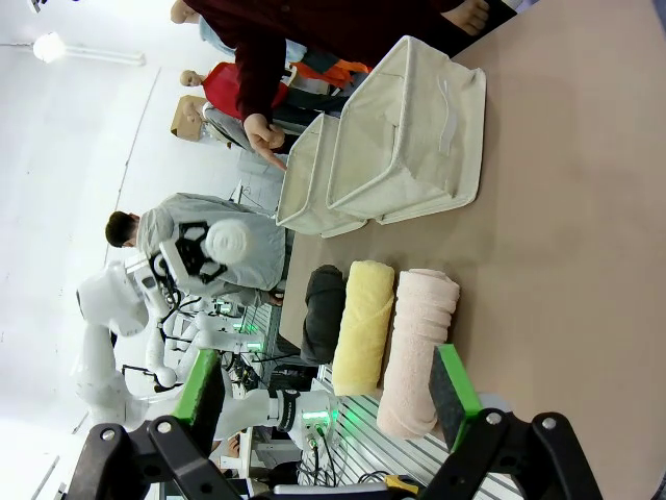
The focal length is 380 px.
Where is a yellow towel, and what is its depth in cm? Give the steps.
Pixel: (364, 328)
Endpoints: (352, 395), (375, 263)
Apparent span = √((375 − 352)² + (395 − 263)²) = 134 px
Real span ≈ 21.8 cm
Depth = focal length × real span / apparent span = 380 × 21.8 / 134 = 61.8 cm
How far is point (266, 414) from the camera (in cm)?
102.3
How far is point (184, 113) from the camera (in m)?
4.61
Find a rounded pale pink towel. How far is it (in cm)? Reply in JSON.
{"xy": [429, 296], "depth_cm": 44.8}
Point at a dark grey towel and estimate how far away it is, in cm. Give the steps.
Pixel: (325, 296)
Endpoints: (319, 363), (328, 265)
Apparent span = √((328 − 319)² + (363 − 265)²) = 98 px
Real span ≈ 21.1 cm
Depth = focal length × real span / apparent span = 380 × 21.1 / 98 = 81.8 cm
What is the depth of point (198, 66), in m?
4.39
